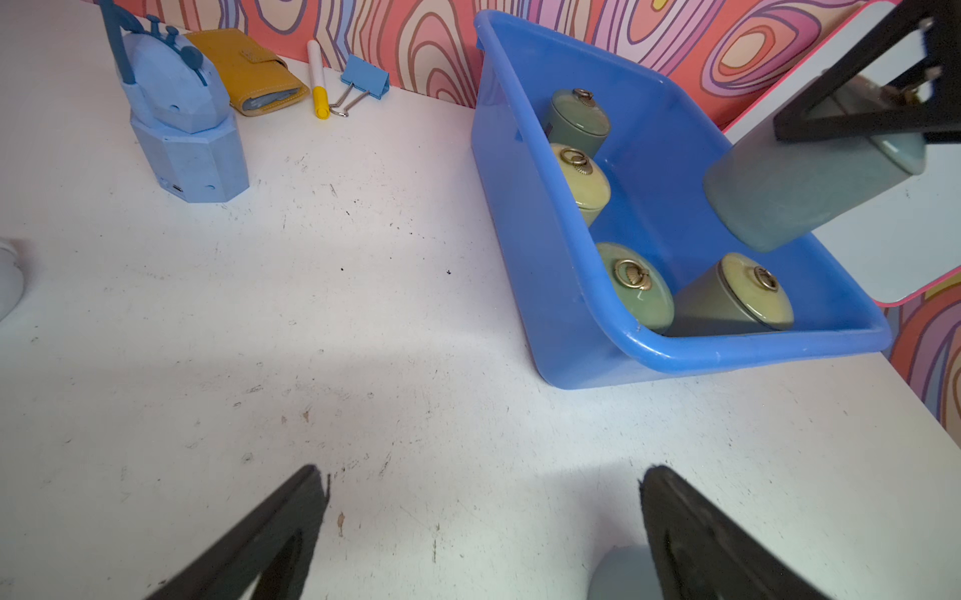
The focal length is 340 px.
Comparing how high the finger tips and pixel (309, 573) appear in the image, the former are higher.
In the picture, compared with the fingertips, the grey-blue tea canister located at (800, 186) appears higher.
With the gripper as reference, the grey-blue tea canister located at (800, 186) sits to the right.
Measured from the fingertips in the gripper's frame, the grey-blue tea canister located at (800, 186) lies 21.0 cm right, 4.8 cm up and 16.6 cm forward.
